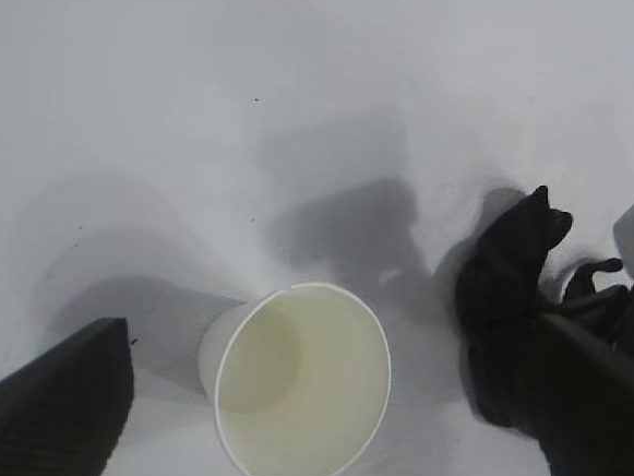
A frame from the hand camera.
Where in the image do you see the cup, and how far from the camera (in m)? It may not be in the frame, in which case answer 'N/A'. (x=303, y=397), 0.26 meters
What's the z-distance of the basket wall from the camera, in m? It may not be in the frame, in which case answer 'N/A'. N/A
